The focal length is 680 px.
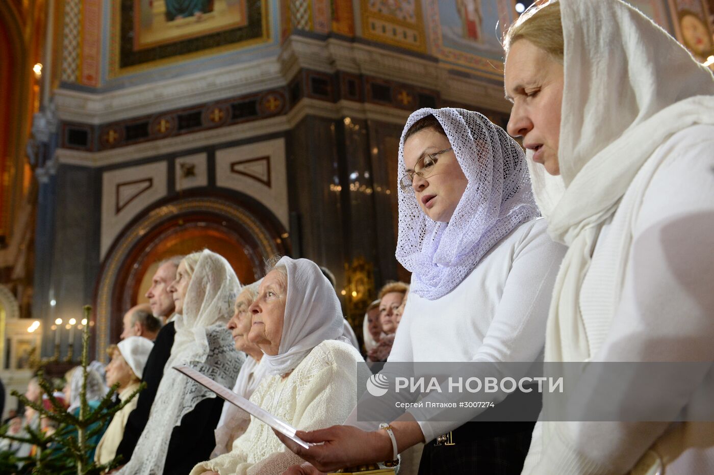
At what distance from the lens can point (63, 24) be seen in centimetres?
979

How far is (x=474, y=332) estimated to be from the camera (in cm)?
166

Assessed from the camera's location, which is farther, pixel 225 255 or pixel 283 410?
pixel 225 255

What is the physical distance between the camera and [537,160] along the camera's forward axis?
1.33 metres

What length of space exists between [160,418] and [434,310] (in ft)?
6.06

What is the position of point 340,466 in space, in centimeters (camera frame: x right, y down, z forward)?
(-3, 49, 146)

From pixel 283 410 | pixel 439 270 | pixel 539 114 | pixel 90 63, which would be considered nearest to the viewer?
pixel 539 114

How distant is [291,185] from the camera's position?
8.61 metres

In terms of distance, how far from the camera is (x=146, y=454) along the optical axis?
3.09 m

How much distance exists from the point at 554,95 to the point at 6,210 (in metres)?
14.5

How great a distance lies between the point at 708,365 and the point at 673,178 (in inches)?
10.9

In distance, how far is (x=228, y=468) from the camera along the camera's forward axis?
239 cm

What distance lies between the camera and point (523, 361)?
1.51 m

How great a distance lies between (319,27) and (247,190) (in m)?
2.30

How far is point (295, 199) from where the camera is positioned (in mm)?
8508

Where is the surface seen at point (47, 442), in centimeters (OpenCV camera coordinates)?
(-135, 90, 295)

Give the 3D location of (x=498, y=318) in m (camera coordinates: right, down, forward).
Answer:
(0.32, 0.18, 1.55)

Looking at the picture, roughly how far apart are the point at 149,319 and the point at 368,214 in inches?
148

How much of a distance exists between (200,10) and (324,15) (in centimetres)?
213

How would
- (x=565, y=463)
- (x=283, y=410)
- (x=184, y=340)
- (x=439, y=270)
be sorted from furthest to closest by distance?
(x=184, y=340), (x=283, y=410), (x=439, y=270), (x=565, y=463)

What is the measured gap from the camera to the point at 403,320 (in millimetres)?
2010

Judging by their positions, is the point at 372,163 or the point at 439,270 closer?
the point at 439,270
